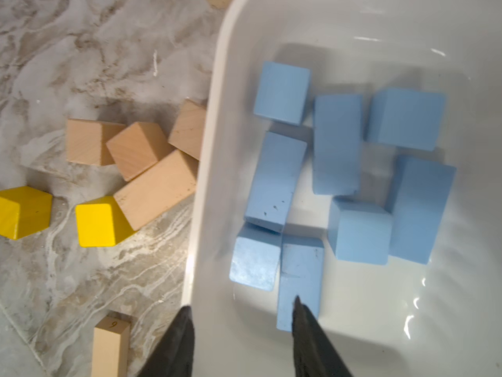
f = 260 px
Which way should the camera pan to push the yellow cube located at x=18, y=214 further from the centre of the view, right or left?
right

If the gripper drifted off the matte light-blue rectangular bar block located at x=282, y=152 and ended up over the blue block located at x=423, y=179, which way did it drift, left or right?
right

If I tell you to grab whichever is farther right in the image, which do you take, the yellow cube located at x=18, y=214 or the blue block located at x=423, y=179?
the blue block

In top-left-origin pixel coordinates, would checking whether the y of the yellow cube located at x=18, y=214 is below the y of the small matte light-blue block located at x=285, y=79 numerically return true?
no

